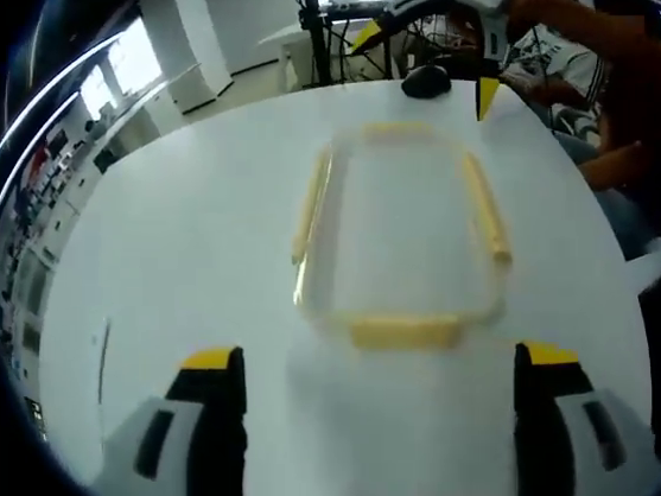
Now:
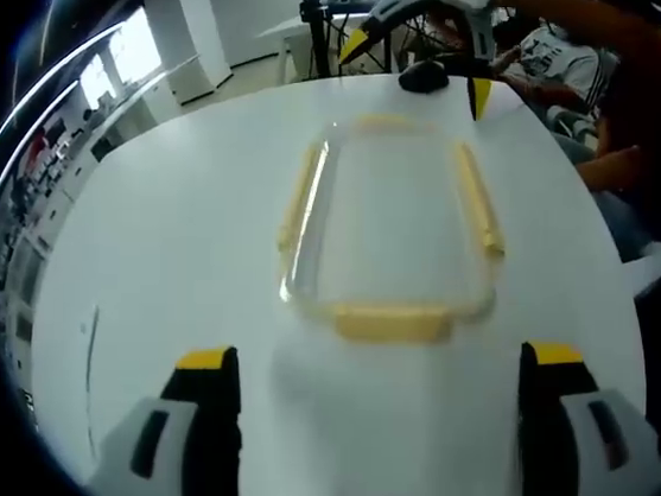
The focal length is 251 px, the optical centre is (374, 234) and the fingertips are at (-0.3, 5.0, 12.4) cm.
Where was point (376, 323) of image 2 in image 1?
[390, 331]
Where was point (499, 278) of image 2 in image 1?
[507, 284]
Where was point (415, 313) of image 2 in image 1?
[427, 322]
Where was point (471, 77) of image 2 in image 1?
[479, 79]
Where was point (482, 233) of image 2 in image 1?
[490, 240]
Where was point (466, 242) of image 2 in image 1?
[475, 250]
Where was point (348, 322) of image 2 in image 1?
[362, 331]
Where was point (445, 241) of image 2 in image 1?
[454, 249]
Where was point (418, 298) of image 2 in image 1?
[430, 306]
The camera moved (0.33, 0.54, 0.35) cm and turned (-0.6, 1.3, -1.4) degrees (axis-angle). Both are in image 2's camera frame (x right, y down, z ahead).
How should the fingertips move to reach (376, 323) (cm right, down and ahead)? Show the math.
Same point in image 1: (390, 331)
Lens distortion: small
With the camera's turn undone = (390, 331) rotated by (0.6, -1.3, 1.4) degrees = (382, 328)
Parallax in x = 382 - 376 = 6 px, too small to triangulate
Depth ≈ 14.8 cm
Right of the camera ≈ 0.1 cm
Down from the camera ≈ 5.5 cm
From the fingertips = (right, down, depth) - fingertips = (0.1, 5.5, 14.8) - (-0.3, 5.0, 12.4) = (0.4, 0.5, 2.4) cm
If I closed now, would that point be between the fingertips? no
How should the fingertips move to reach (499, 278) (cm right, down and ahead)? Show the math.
Same point in image 1: (507, 284)
Lens distortion: too large to triangulate
Depth ≈ 15.9 cm
Right of the camera ≈ 8.7 cm
Down from the camera ≈ 3.1 cm
From the fingertips = (right, down, depth) - fingertips = (8.7, 3.1, 15.9) - (-0.3, 5.0, 12.4) = (9.0, -1.9, 3.5) cm
If I closed now, would that point be between the fingertips? no
